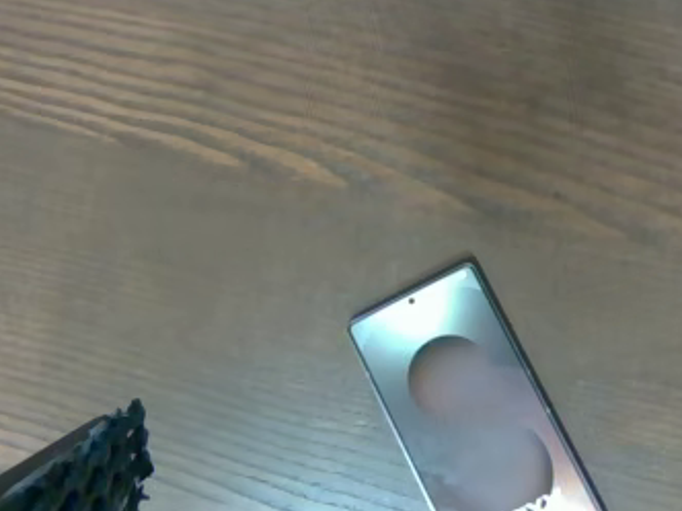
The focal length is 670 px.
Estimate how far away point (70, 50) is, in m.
0.399
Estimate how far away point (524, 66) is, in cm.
39.9
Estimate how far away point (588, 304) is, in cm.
37.3
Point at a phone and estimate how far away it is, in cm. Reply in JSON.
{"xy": [514, 503], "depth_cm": 35.1}
